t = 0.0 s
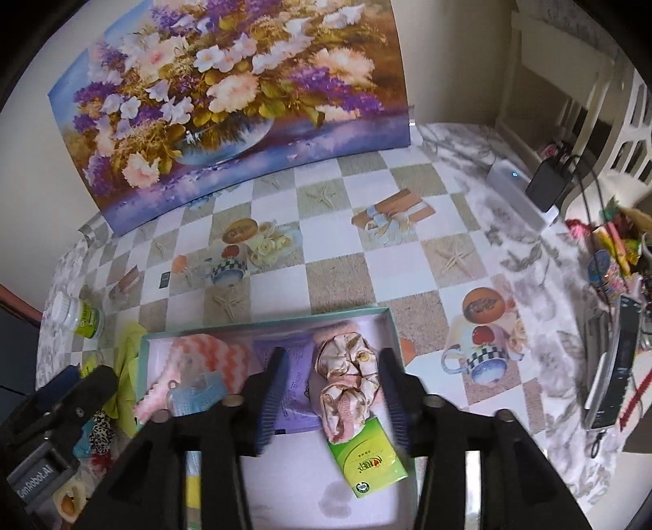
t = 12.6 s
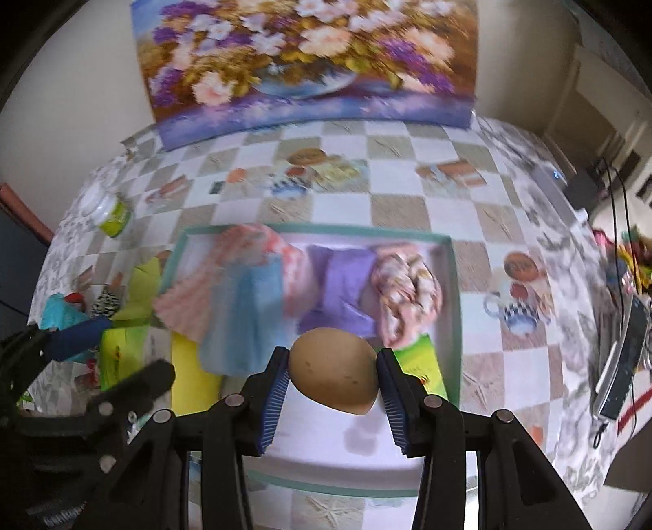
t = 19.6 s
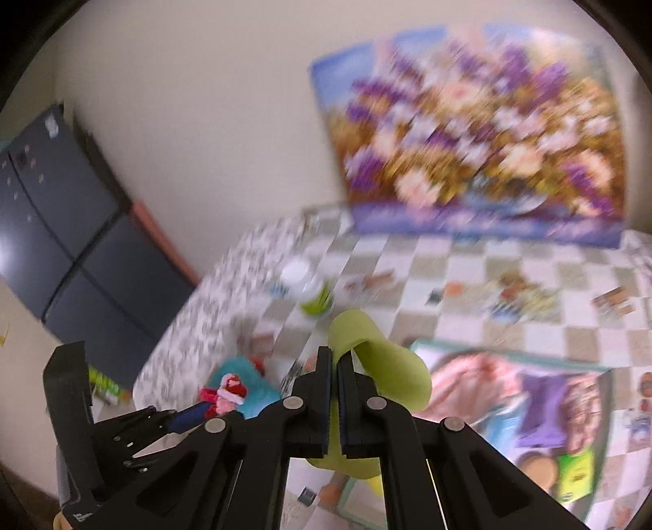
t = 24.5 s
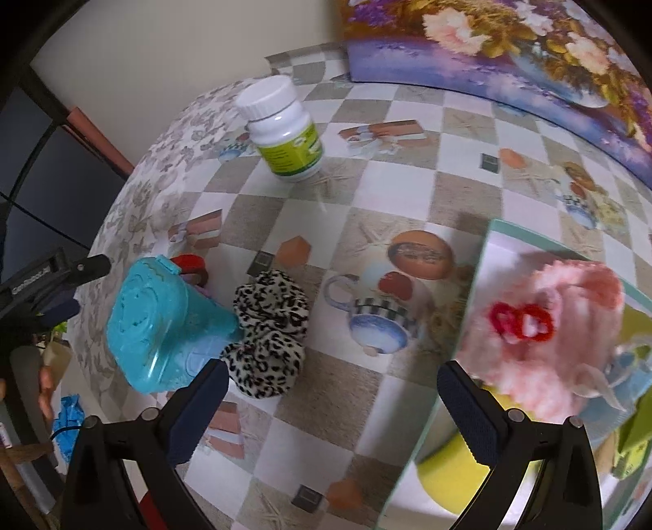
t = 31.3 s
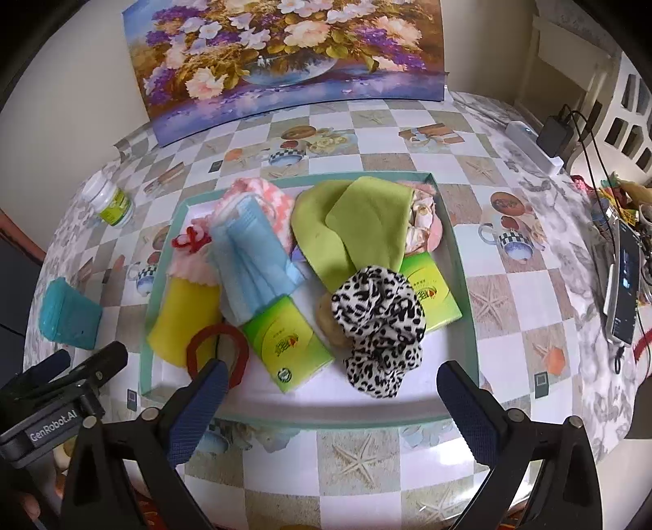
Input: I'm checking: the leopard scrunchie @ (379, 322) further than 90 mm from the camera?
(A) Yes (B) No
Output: A
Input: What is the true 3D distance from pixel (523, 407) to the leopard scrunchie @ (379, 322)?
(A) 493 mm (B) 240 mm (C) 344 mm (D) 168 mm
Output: D
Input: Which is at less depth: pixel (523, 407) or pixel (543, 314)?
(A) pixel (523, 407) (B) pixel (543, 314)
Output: A
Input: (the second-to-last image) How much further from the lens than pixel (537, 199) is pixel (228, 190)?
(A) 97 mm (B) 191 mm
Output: A
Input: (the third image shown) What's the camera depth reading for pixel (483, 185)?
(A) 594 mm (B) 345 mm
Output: B
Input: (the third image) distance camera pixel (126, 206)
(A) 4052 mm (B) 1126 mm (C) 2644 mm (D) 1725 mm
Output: B
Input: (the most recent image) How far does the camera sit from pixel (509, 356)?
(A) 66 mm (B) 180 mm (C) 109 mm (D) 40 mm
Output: B
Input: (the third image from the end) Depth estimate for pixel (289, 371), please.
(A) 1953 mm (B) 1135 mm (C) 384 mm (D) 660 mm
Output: C
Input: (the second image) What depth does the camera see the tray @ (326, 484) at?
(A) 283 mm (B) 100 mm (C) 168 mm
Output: C
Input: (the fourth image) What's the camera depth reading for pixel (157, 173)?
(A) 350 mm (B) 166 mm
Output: A
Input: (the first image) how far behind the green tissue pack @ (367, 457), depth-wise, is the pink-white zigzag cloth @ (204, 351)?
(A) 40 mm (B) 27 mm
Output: A
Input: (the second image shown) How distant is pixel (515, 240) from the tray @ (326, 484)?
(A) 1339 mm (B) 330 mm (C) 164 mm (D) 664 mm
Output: B
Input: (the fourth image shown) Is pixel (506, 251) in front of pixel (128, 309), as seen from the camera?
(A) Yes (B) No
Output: B
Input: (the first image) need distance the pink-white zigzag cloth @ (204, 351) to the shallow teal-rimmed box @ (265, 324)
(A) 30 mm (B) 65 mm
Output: B
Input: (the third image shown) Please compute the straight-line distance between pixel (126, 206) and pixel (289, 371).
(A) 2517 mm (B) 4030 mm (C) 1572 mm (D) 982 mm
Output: C
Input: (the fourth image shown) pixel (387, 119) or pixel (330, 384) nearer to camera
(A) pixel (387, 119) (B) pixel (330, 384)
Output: B
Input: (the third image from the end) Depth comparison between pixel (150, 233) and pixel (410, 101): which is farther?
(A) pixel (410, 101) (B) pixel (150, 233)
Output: B
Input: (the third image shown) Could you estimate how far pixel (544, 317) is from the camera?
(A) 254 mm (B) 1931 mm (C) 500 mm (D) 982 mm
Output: A
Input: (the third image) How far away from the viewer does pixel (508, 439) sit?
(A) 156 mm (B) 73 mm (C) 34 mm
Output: A
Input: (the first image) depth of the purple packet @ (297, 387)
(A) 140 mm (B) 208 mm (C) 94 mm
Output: B
